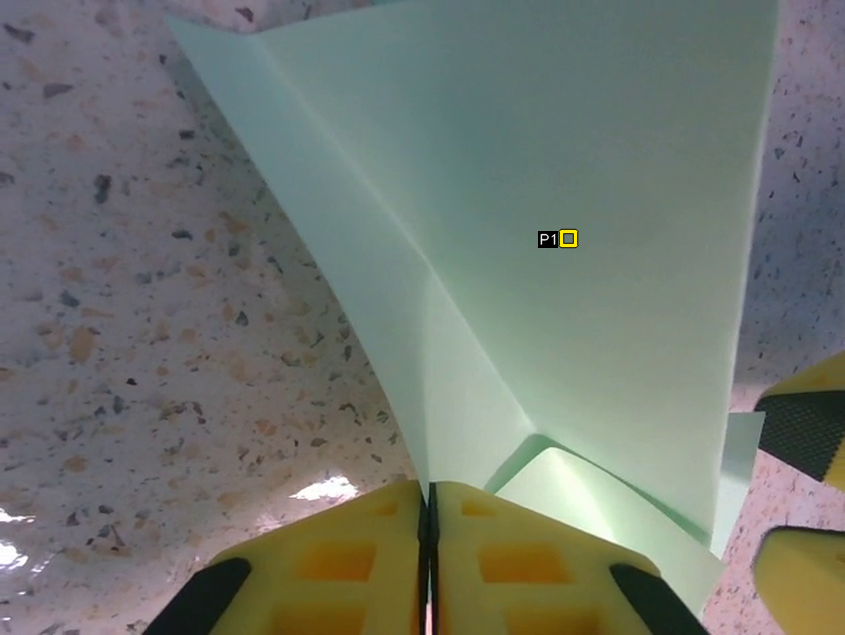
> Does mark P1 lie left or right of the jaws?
right
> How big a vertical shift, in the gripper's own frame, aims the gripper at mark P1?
up by 3.6 cm
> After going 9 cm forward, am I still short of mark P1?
no
